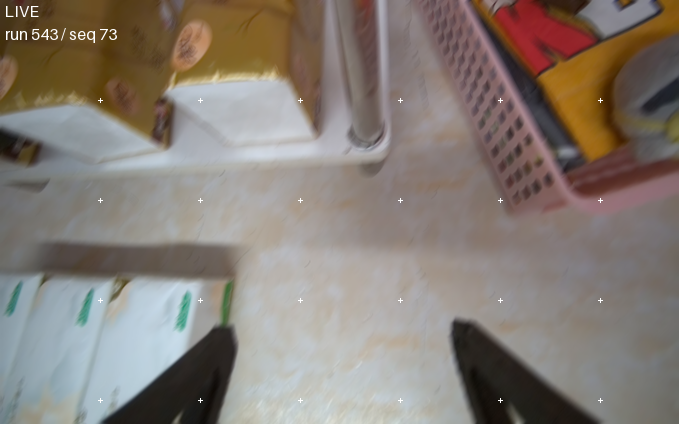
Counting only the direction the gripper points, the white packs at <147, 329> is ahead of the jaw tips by 72mm.
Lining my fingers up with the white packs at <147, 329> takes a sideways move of 164mm left.
